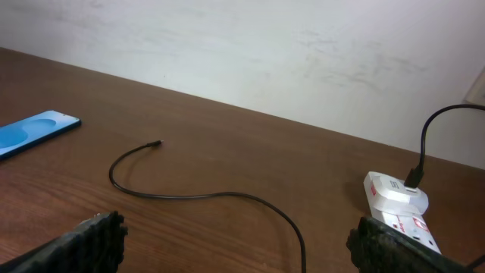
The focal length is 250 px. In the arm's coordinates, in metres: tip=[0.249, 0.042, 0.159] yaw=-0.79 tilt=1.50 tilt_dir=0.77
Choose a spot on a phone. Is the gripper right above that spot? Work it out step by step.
Phone: pixel (31, 131)
Where the gripper would land: below the image
Offset right in the image ≈ -0.316 m
Offset up in the image ≈ 0.275 m
Image right, in the arm's axes = (cos(yaw), sin(yaw)) = (cos(-0.79), sin(-0.79)) = (0.704, -0.710)
Image up, in the arm's axes = (-sin(yaw), cos(yaw)) = (0.710, 0.704)
Move = offset right × image right + offset up × image up = -0.316 × (0.704, -0.710) + 0.275 × (0.710, 0.704) = (-0.027, 0.418) m
Goal = tip + move = (0.249, 0.042) + (-0.027, 0.418) = (0.222, 0.460) m
Length of the move = √((-0.027)² + 0.418²) = 0.419 m
Lined up (within 0.02 m)? 0.419 ≥ 0.02, so no
